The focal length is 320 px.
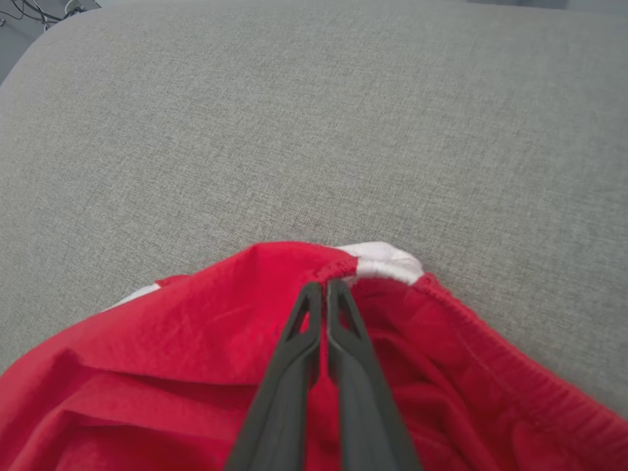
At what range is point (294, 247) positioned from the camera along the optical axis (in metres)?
0.126

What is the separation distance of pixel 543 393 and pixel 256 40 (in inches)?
10.01

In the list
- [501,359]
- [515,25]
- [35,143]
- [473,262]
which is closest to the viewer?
[501,359]

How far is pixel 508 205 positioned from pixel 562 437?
0.085 metres

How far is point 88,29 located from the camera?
33.8 cm

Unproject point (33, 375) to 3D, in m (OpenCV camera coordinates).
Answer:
(-0.098, 0.049, 0.107)

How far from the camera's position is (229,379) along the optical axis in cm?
10.8

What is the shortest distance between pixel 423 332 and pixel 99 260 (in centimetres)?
19.5

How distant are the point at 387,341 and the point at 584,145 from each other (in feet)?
0.376

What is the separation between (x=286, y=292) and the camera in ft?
0.405

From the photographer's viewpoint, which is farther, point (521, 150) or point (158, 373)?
point (521, 150)

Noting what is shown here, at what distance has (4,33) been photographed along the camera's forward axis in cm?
141.6

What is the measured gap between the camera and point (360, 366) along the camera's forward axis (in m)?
0.067

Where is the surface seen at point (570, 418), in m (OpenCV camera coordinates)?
(0.079, 0.056, 0.091)

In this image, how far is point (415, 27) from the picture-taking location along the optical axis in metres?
0.191

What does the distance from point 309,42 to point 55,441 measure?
9.24 inches

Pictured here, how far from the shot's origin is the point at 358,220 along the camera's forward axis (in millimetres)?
150

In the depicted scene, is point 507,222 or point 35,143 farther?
point 35,143

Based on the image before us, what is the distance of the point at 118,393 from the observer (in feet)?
0.341

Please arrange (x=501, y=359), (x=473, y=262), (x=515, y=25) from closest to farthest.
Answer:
(x=501, y=359) < (x=473, y=262) < (x=515, y=25)

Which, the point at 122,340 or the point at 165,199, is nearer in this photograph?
the point at 122,340

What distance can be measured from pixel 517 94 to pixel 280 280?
0.138 metres

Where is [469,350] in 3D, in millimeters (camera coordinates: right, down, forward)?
(54, 40, 107)
